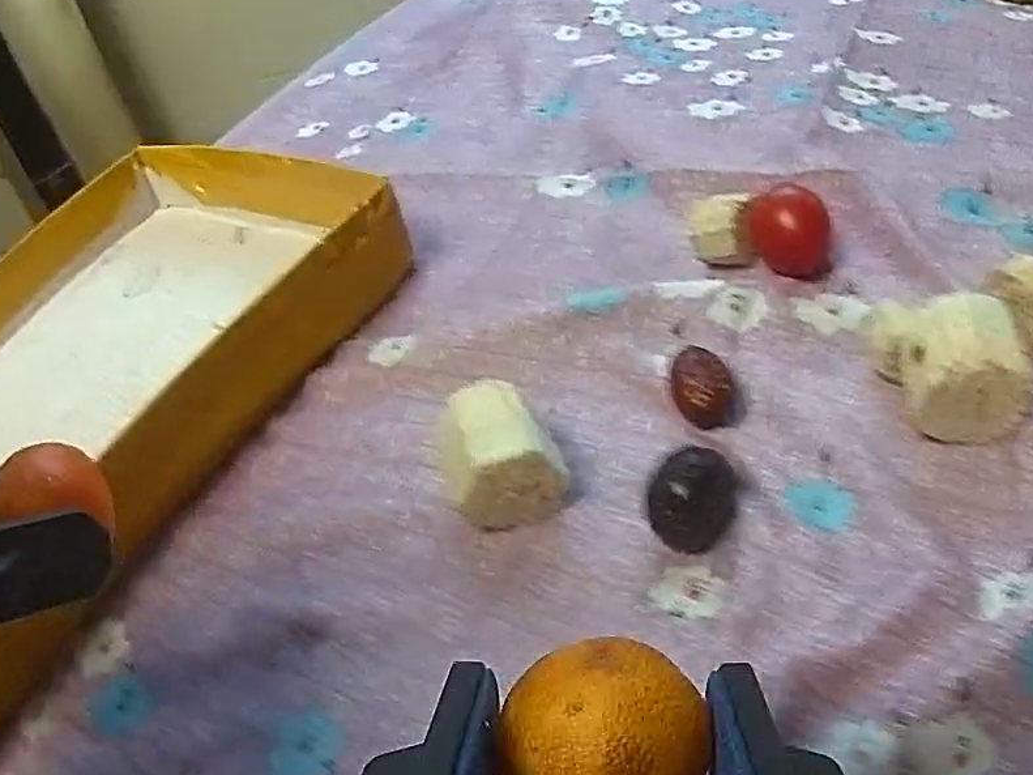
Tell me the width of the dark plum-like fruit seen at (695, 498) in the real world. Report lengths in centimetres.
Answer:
2.2 cm.
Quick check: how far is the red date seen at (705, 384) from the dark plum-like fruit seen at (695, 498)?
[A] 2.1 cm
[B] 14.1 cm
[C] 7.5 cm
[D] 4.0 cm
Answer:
D
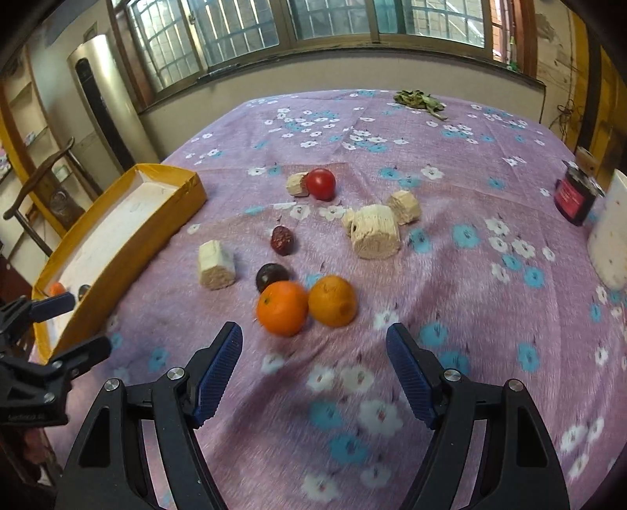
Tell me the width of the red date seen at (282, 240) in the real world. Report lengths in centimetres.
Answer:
2.0 cm.
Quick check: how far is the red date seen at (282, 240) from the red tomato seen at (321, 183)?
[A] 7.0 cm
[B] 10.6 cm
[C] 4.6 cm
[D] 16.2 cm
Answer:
A
